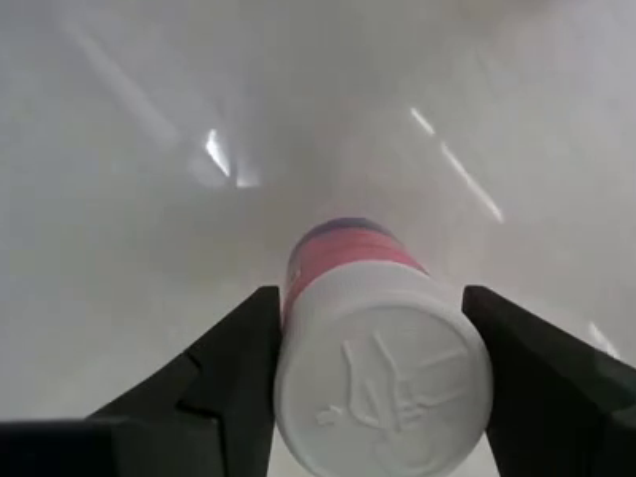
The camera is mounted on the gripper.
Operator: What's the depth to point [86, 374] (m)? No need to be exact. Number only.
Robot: 0.19
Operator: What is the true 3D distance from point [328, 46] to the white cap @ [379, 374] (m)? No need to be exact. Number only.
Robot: 0.13
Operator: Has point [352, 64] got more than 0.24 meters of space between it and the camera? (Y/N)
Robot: N
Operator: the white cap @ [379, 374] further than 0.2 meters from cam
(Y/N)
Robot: N
